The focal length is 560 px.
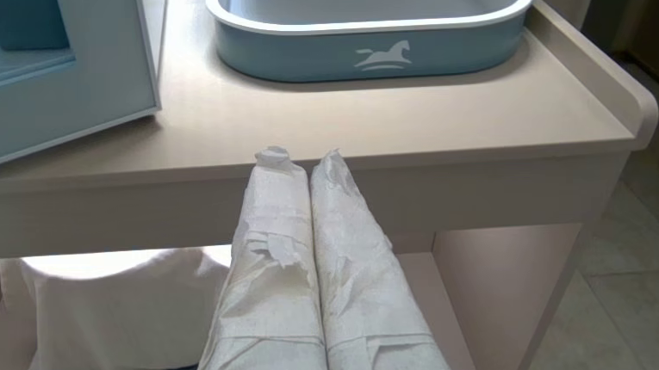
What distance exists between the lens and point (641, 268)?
163.5 cm

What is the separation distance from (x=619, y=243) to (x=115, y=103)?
159.0 centimetres

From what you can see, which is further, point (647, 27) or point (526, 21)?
point (647, 27)

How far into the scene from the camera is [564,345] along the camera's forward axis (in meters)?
1.430

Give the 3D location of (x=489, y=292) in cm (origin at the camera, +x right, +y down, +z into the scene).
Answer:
(22.7, 15.7, 83.4)

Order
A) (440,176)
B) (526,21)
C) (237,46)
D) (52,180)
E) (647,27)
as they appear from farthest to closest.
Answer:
(647,27) > (526,21) > (237,46) > (440,176) > (52,180)

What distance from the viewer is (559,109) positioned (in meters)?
0.549

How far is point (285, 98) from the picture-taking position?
55.7 cm

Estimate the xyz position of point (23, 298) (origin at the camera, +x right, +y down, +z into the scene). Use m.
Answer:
(-0.457, 0.168, 0.774)

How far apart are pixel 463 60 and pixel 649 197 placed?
1517mm

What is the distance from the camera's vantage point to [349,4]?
75.2 cm

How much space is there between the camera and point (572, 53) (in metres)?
0.599

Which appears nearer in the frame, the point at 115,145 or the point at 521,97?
the point at 115,145

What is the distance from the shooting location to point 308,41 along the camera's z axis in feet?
1.825

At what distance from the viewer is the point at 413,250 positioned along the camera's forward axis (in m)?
1.109

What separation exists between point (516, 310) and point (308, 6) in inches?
18.88

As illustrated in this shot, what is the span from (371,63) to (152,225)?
0.270m

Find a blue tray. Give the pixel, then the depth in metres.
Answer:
(368,54), 0.572 metres
